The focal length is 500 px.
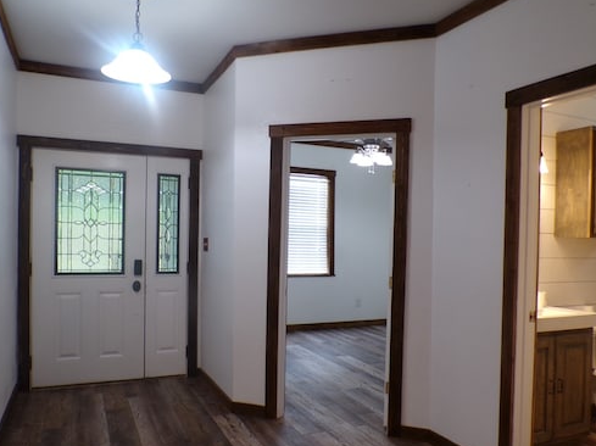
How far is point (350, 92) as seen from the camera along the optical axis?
11.8ft

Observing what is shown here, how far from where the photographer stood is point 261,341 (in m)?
3.82

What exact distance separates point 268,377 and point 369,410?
2.90 ft

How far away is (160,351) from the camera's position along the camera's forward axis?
486 centimetres

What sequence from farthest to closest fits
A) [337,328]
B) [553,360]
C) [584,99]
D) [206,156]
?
[337,328] > [206,156] > [584,99] > [553,360]

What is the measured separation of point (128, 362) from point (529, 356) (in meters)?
3.57

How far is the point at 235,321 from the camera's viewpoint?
390cm

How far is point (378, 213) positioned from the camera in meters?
7.54

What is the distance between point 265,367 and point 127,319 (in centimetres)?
165

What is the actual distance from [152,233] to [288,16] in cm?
244

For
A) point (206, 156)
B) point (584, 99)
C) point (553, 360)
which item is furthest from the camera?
point (206, 156)

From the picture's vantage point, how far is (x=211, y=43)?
13.0 feet

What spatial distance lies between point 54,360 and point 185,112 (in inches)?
101

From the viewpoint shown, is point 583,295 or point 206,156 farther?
point 206,156

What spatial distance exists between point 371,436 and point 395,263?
1220 mm

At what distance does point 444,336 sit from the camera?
10.5 feet

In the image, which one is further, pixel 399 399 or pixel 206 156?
pixel 206 156

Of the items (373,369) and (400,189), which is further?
(373,369)

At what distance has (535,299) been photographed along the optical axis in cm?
273

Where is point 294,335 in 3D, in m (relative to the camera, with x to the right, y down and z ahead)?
(-0.05, 1.54, 6.80)

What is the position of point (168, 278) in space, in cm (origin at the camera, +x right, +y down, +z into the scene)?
(-123, 54, 489)

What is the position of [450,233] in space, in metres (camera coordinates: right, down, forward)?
(0.99, 0.07, 3.18)

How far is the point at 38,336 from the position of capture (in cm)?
449
